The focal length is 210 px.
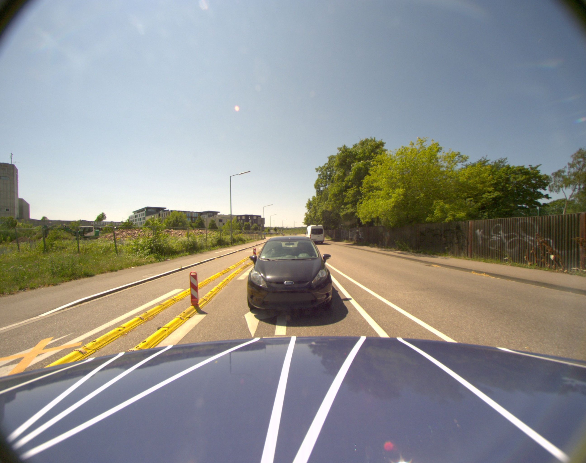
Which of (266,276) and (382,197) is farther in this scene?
(382,197)

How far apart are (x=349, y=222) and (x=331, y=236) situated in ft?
33.7

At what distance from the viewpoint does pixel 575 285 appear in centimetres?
604

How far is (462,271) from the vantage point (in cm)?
858

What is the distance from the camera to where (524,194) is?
139 ft

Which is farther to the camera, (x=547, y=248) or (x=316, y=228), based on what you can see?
(x=316, y=228)

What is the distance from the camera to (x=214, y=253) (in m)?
16.4

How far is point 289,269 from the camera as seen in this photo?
165 inches

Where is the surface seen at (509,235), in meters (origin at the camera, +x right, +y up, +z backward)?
(9.45, -0.09, -9.05)

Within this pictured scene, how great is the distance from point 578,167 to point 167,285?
7921cm

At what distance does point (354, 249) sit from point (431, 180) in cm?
875

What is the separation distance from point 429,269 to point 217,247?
57.1 ft

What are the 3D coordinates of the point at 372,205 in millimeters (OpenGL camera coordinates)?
(6776, 2484, -17916)

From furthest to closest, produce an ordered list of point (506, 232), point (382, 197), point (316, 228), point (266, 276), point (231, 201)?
point (316, 228) > point (231, 201) > point (382, 197) > point (506, 232) > point (266, 276)

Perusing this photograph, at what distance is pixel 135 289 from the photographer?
6.47 metres

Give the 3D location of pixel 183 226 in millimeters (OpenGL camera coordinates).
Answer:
(-34433, 2200, -63983)

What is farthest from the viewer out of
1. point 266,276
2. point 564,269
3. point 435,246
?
point 435,246

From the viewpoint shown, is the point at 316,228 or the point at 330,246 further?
the point at 316,228

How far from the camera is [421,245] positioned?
14.5m

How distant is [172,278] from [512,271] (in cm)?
1337

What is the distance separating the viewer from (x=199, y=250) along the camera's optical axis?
679 inches

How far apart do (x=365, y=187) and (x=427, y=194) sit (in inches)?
226

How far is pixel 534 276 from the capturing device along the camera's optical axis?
7248mm
